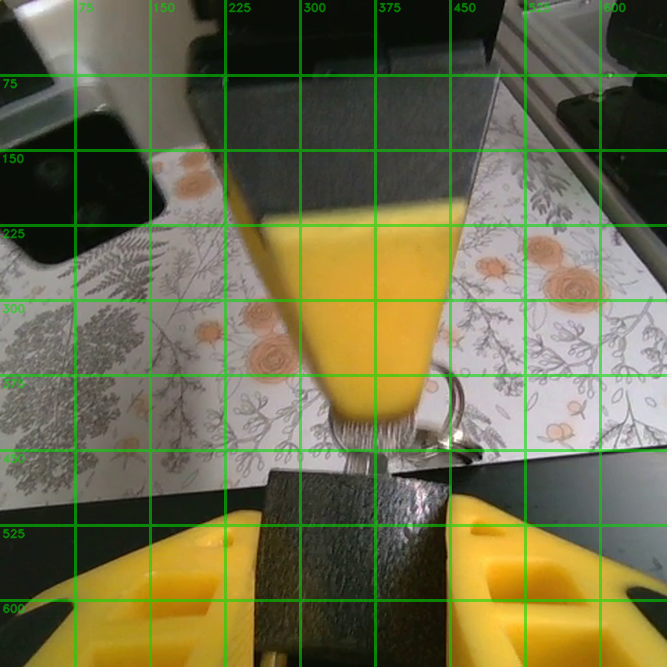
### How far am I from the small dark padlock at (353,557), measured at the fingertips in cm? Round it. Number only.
1

